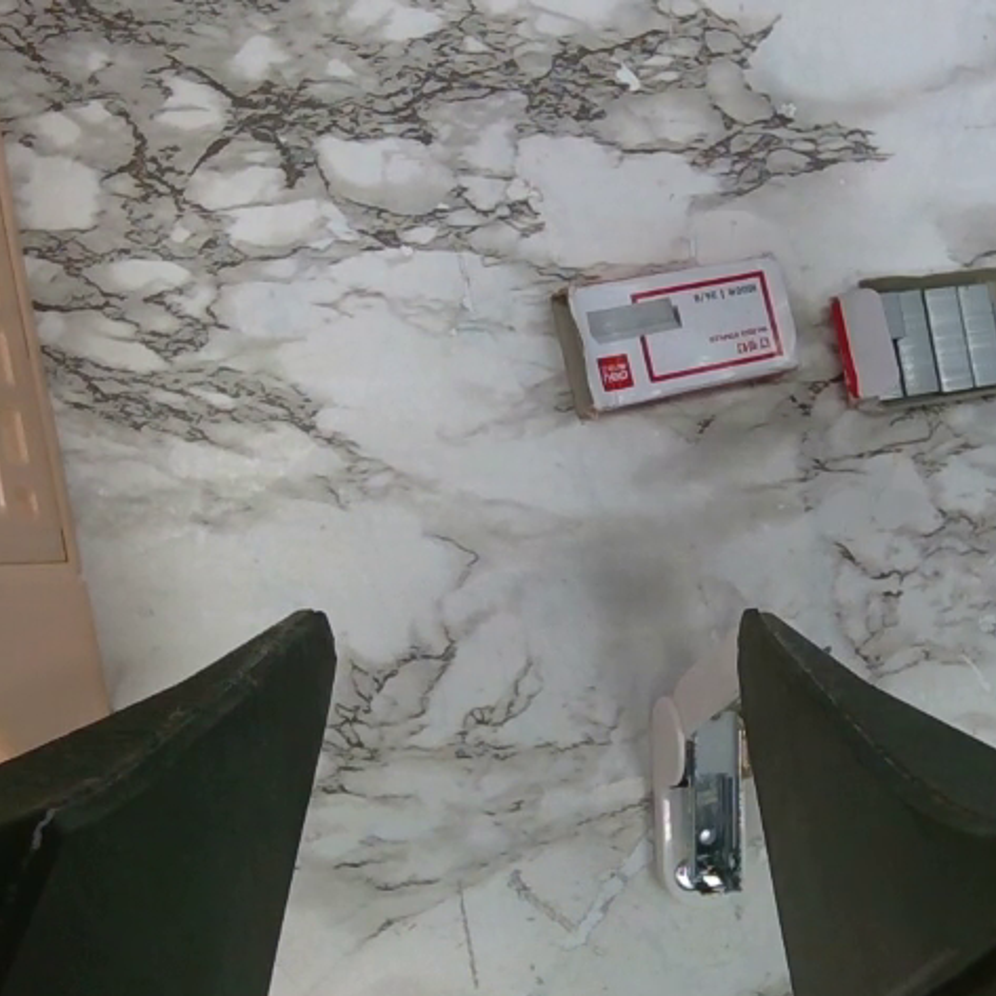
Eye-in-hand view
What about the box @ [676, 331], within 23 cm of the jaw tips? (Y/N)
Y
